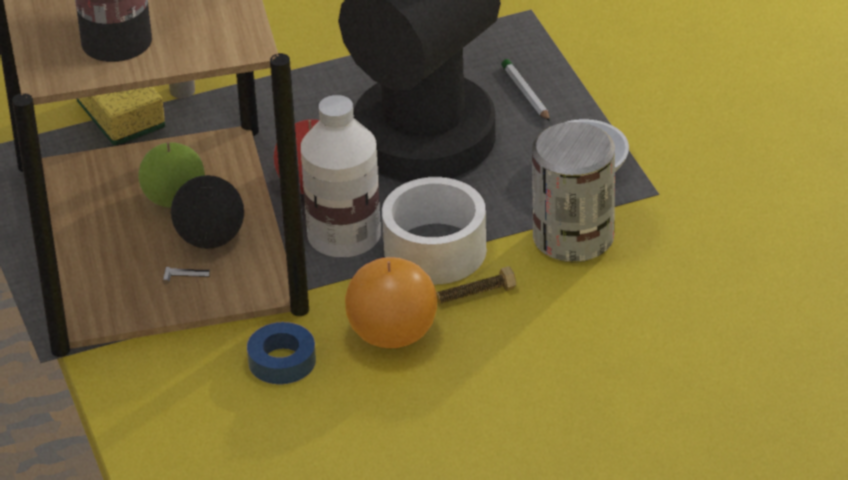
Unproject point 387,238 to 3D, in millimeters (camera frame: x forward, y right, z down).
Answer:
(2697, -33, -1)

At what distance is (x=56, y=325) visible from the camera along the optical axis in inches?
103.00

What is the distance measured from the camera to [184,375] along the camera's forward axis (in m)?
2.619

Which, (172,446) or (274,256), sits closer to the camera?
(172,446)

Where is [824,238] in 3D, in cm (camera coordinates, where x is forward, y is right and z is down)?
(272.9, 36.4, -0.1)

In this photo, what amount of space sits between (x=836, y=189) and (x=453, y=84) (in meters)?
0.368

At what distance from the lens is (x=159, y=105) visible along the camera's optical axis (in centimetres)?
286.2

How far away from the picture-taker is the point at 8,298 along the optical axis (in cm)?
368.9

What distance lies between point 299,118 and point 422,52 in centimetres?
23.1

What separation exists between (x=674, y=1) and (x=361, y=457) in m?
0.707

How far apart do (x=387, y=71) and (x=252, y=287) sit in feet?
0.776

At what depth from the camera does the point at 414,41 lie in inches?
106.07

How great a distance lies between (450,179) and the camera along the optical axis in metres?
2.733

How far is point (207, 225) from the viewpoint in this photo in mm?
2690

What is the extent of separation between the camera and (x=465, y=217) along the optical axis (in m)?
2.740
